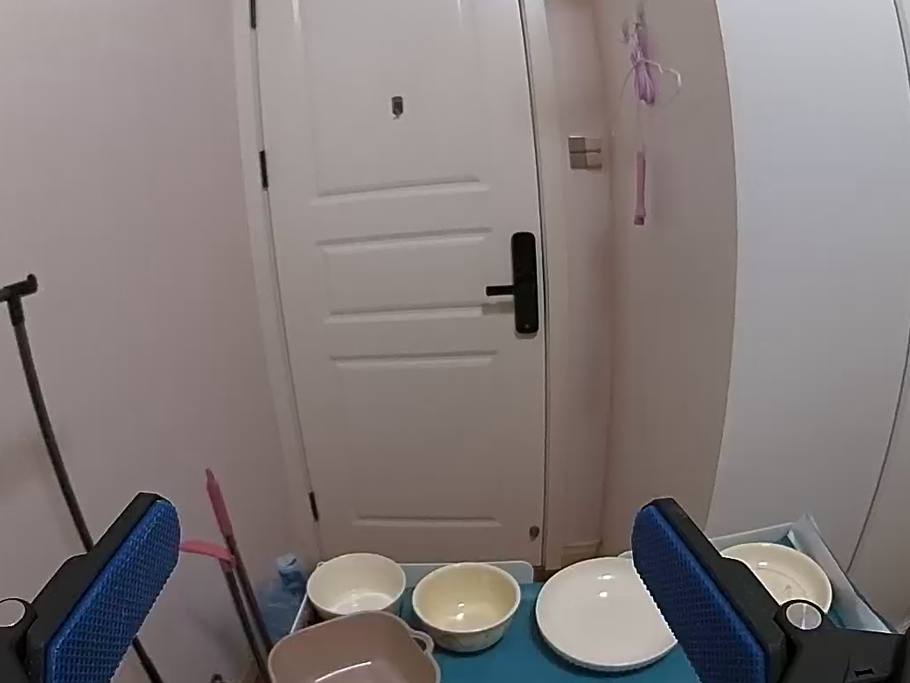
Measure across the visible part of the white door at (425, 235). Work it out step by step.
True size ~ 73.4 cm
Endpoints: (275, 249), (541, 225)
Apparent size = sqrt((541 - 275)**2 + (249 - 225)**2) = 267 px
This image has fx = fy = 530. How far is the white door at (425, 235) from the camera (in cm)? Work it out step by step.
Depth = focal length * true size / apparent size = 530 * 73.4 / 267 = 145.7 cm
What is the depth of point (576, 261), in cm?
133.8
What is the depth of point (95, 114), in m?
0.78
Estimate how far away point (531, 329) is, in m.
1.41
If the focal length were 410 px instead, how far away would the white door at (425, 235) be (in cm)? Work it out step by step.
Depth = focal length * true size / apparent size = 410 * 73.4 / 267 = 112.7 cm
